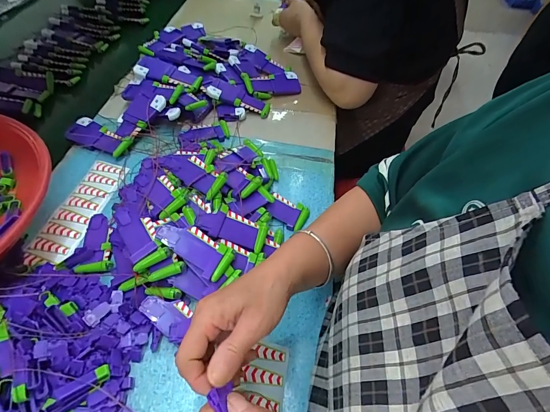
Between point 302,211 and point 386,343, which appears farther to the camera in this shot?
point 302,211

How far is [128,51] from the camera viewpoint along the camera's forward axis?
0.78 m

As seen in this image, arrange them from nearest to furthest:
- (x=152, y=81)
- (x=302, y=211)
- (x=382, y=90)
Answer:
(x=302, y=211) < (x=152, y=81) < (x=382, y=90)

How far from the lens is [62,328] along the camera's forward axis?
329mm

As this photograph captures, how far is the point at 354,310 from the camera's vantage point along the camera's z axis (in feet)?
0.86

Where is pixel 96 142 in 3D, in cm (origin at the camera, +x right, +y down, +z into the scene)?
(-28.5, -10.2, 52.0)

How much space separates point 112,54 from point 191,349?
76.2 cm

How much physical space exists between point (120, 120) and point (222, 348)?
46.1cm

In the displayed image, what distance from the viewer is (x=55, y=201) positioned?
1.522 feet

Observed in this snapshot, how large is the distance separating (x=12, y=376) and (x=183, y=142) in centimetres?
38.1

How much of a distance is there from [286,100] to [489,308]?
23.45 inches

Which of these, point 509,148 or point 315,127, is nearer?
point 509,148

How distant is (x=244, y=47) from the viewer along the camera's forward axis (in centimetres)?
73.7

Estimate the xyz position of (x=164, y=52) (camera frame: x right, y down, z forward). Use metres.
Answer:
(-0.227, -0.316, 0.672)

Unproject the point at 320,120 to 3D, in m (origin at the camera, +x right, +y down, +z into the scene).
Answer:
(0.090, -0.170, 0.653)

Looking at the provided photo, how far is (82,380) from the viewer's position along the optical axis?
304mm

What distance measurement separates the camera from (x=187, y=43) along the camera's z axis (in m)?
0.72

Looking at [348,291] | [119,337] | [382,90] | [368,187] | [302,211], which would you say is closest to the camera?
[348,291]

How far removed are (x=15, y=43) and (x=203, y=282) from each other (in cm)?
79.2

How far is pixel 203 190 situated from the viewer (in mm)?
444

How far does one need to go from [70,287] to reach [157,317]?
0.348 ft

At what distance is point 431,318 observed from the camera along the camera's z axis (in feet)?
0.69
